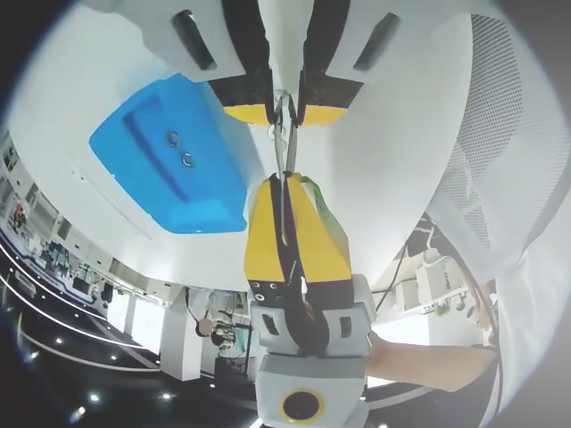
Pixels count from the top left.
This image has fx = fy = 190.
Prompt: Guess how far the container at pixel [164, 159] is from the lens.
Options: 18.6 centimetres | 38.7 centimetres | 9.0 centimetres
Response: 18.6 centimetres

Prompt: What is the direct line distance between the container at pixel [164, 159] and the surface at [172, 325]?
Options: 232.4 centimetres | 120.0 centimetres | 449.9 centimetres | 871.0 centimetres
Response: 449.9 centimetres

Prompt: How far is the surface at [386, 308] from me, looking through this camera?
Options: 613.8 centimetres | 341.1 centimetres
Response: 341.1 centimetres

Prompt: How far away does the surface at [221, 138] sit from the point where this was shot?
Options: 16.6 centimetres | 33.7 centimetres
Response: 16.6 centimetres

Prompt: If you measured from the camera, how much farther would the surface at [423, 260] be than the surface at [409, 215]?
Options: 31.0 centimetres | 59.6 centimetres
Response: 59.6 centimetres

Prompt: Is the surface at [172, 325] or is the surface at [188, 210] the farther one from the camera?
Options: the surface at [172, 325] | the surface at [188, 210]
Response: the surface at [172, 325]

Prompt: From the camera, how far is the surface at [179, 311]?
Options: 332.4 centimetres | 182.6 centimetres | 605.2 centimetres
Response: 182.6 centimetres

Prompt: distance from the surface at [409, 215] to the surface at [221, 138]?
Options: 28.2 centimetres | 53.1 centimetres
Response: 28.2 centimetres

